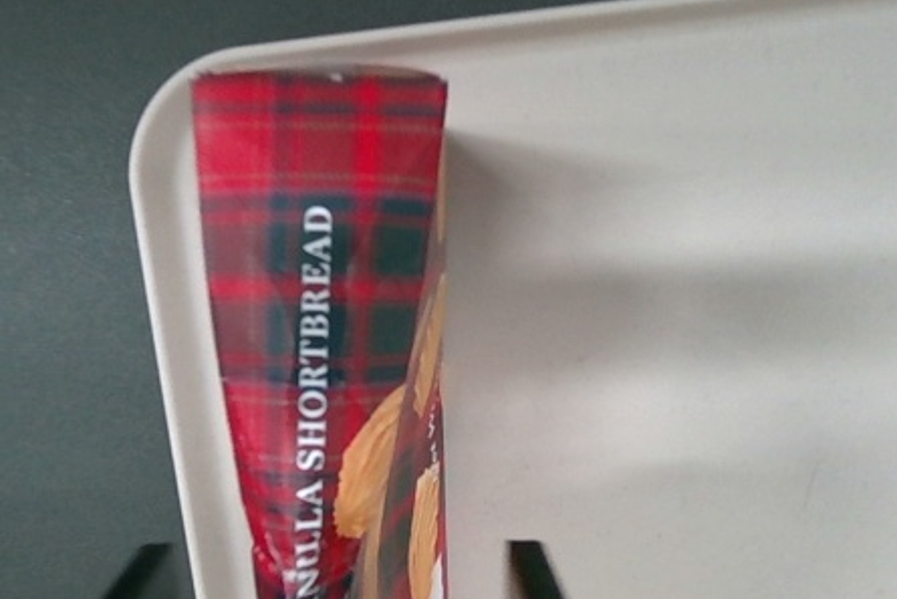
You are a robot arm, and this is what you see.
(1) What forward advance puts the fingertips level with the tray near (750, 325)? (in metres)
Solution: ~0.070 metres
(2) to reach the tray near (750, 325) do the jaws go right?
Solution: yes
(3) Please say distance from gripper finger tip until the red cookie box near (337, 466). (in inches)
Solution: ~1.9 inches
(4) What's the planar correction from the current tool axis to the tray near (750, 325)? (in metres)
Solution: right 0.117 metres; up 0.038 metres
